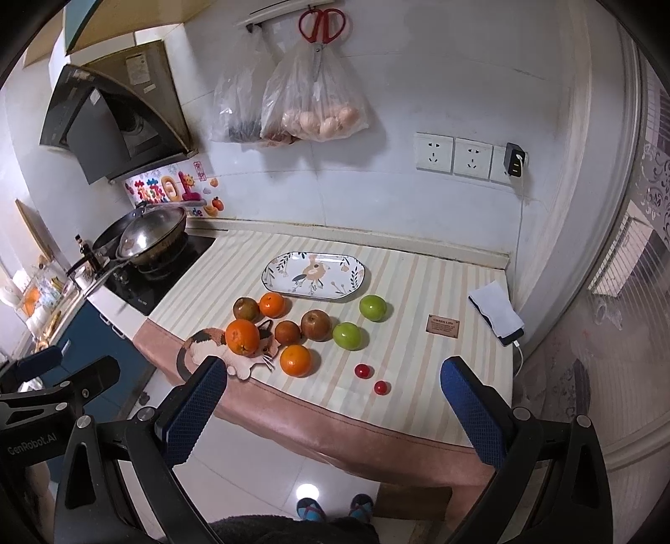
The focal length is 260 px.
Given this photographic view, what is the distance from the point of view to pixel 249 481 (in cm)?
92.6

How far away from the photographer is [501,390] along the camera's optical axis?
15.96 inches

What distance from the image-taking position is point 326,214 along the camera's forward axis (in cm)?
75.9

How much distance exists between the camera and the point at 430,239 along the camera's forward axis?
2.237ft

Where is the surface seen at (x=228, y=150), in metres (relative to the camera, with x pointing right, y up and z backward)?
(-0.330, 0.423, -0.697)

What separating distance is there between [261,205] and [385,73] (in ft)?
1.889

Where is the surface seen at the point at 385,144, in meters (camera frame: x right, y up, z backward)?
(0.122, 0.326, -0.537)

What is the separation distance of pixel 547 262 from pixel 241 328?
2.222ft

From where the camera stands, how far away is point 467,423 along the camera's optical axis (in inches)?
3.35

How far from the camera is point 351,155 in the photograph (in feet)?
1.935

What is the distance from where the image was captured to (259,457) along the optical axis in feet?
3.329

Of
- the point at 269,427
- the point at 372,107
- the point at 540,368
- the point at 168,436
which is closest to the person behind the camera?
the point at 168,436

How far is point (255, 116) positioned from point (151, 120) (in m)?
0.383

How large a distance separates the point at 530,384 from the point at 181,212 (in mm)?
1307

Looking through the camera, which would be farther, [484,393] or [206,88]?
[206,88]

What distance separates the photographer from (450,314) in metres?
0.557

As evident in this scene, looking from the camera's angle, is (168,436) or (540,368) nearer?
(168,436)

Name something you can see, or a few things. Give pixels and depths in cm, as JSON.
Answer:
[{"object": "white cloth", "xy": [496, 314], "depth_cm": 51.3}, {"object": "small brown card", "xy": [443, 325], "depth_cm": 53.9}, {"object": "largest", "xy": [242, 337], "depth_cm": 50.8}, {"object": "empty oval patterned plate", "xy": [272, 278], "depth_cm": 70.2}]
